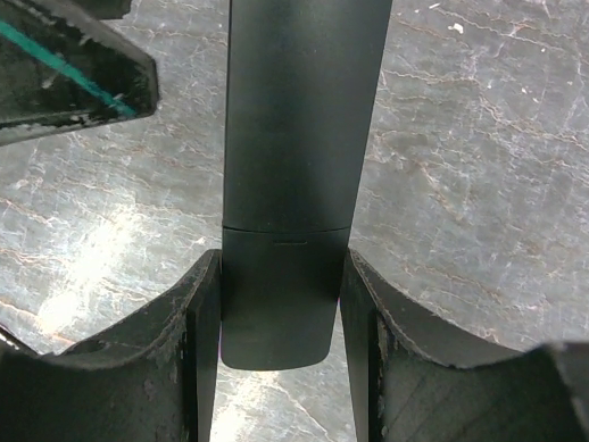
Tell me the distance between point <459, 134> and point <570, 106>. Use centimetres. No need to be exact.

8 cm

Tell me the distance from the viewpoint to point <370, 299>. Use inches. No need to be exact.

4 in

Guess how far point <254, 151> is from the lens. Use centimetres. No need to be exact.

11 cm

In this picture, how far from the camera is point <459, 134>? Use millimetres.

310 mm

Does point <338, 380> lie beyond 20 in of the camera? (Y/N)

N

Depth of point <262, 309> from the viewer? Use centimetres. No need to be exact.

14 cm

